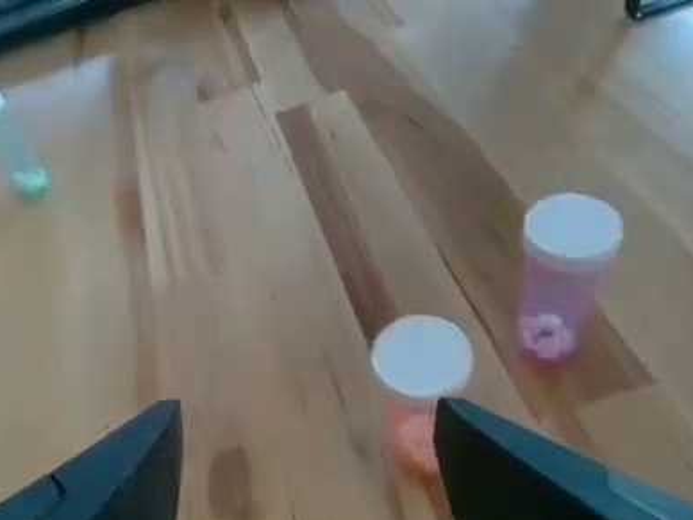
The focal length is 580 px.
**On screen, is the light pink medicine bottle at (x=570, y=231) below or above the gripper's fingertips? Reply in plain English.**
In the 2D image, the light pink medicine bottle at (x=570, y=231) is above the gripper's fingertips.

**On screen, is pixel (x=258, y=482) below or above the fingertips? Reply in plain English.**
In the camera image, pixel (x=258, y=482) is below the fingertips.

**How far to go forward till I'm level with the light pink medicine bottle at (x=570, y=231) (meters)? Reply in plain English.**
Ignoring sideways offset, the light pink medicine bottle at (x=570, y=231) is ahead of the fingertips along the tool axis by 0.073 meters.

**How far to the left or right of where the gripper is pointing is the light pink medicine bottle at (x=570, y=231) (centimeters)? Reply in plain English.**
To line the gripper up with the light pink medicine bottle at (x=570, y=231), it needs to move 7.9 centimeters right.

